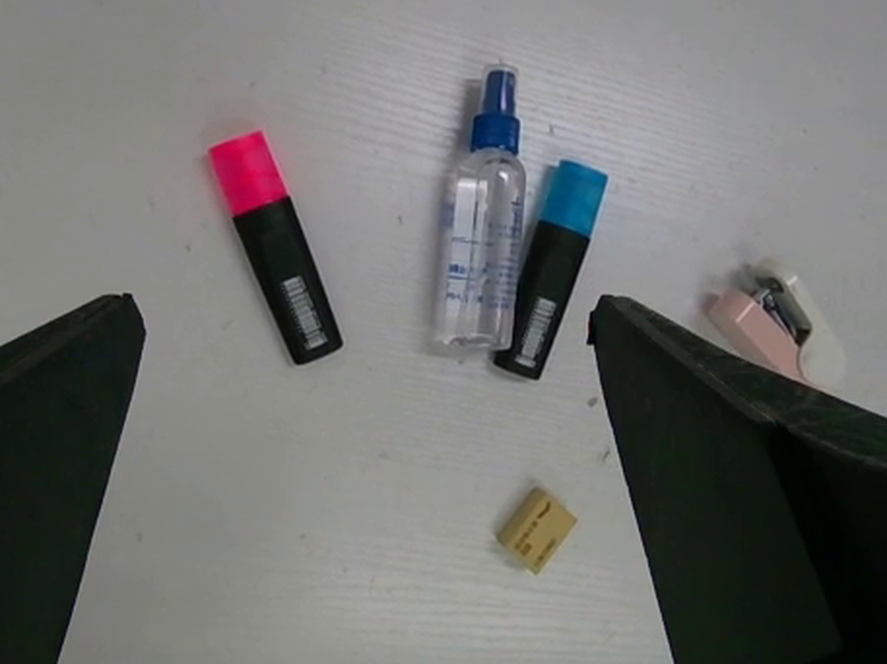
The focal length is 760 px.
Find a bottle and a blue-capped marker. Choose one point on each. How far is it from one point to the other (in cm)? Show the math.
Bottle: at (482, 235), depth ≈ 35.1 cm
Blue-capped marker: at (573, 202), depth ≈ 36.3 cm
Difference in the image plane ≈ 4.8 cm
Depth difference = 36.3 - 35.1 = 1.2 cm
Total distance = √(difference in the image plane² + depth difference²) = √(4.8² + 1.2²) = 4.9 cm
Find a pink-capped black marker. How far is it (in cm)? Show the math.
Position in the image: (255, 189)
Edges: (234, 138), (318, 357)
Size in the image = √((318 - 234)² + (357 - 138)²) = 235 px
Physical size ≈ 10.4 cm
Distance from the camera = focal length × physical size / size in the image = 760 × 10.4 / 235 = 33.6 cm
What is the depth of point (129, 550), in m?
0.330
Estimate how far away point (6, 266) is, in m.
0.327
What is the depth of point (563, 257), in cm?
36.1
